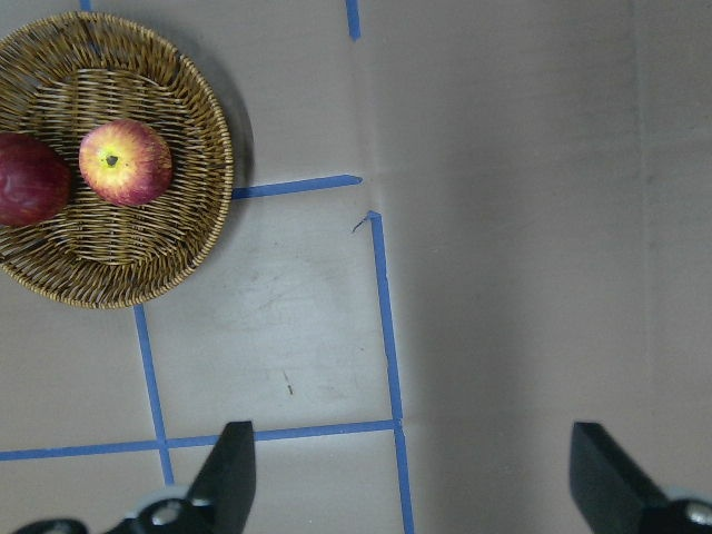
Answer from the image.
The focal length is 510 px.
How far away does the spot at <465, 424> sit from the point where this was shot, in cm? Around 49.0 cm.
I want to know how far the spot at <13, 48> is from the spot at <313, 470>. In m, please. Around 0.464 m, point to point.
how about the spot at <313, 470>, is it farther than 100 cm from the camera No.
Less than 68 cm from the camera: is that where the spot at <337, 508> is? Yes.
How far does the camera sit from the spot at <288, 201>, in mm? 471 mm, roughly.
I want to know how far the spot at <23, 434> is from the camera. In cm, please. It's about 51.6 cm away.
